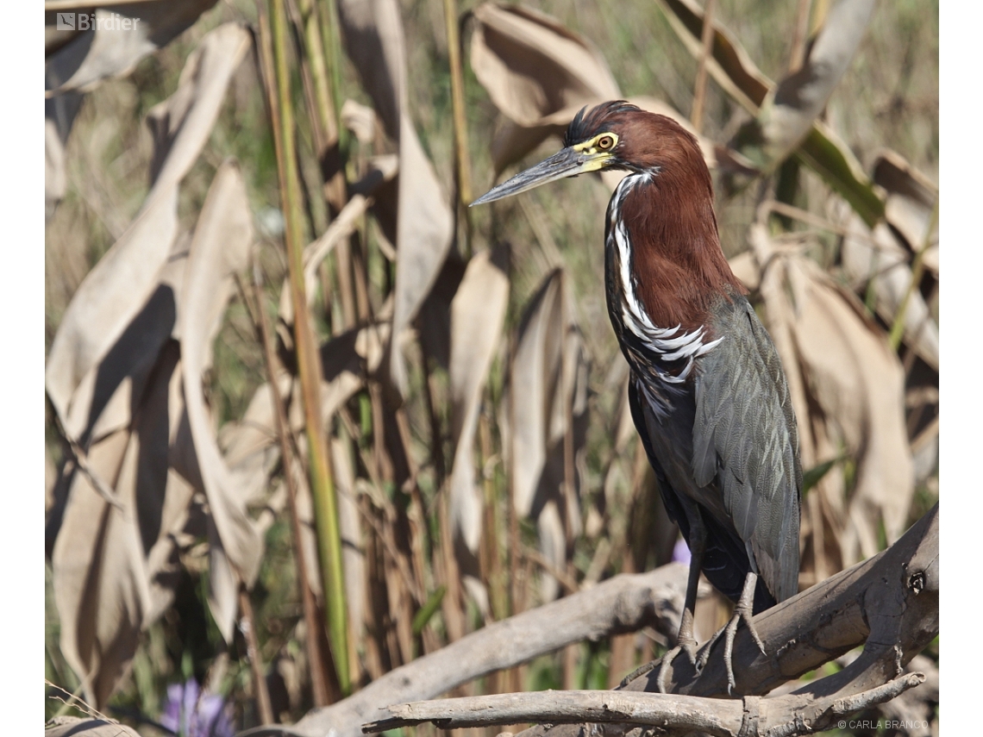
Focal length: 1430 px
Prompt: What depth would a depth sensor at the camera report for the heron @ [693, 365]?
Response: Approx. 1.16 meters

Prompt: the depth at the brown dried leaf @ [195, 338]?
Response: Approx. 1.32 meters

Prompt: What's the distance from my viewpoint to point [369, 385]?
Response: Approx. 1.44 meters

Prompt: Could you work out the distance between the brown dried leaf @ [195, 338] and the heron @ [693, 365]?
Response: Approx. 0.46 meters

